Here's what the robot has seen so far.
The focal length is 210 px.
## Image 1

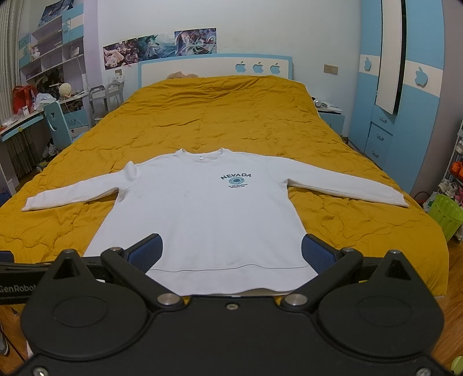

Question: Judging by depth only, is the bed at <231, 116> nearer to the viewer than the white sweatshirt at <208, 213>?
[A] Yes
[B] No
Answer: B

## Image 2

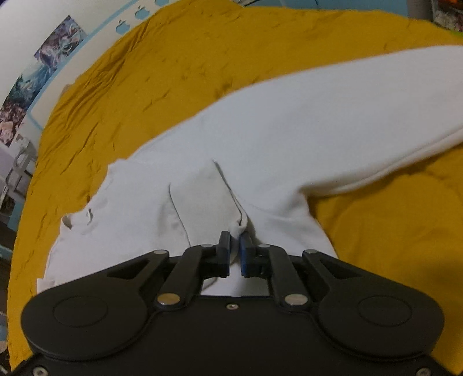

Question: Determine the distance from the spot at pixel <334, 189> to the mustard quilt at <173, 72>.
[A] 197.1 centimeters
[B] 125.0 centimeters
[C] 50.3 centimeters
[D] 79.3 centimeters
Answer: C

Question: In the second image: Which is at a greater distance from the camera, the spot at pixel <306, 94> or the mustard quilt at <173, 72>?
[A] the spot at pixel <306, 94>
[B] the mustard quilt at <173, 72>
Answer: B

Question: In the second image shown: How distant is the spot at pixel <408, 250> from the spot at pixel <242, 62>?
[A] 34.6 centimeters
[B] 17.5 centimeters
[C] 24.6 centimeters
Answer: A

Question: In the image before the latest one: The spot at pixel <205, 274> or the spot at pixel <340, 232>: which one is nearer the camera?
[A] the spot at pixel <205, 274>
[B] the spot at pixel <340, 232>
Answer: A

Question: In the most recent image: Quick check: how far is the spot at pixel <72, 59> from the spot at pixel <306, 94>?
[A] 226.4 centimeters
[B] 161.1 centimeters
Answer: B

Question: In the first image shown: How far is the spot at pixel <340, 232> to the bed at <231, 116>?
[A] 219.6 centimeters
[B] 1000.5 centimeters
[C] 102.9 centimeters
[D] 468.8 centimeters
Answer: C

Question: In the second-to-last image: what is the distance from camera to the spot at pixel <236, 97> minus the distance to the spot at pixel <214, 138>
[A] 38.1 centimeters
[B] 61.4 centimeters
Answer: B

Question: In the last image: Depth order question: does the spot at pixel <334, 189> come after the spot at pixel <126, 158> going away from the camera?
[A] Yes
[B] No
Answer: B

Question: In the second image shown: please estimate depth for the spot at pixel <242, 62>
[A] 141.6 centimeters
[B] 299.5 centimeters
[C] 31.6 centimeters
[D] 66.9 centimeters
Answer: C

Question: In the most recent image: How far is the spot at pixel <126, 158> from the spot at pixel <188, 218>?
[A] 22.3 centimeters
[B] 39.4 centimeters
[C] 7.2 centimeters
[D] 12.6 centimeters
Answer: A

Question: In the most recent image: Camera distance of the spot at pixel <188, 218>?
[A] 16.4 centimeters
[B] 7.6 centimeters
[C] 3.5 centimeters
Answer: A

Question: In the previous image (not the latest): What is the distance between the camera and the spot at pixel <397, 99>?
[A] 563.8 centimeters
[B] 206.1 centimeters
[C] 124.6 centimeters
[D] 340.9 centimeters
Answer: C

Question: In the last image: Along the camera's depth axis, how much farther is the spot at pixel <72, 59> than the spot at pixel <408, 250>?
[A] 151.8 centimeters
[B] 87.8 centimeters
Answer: B

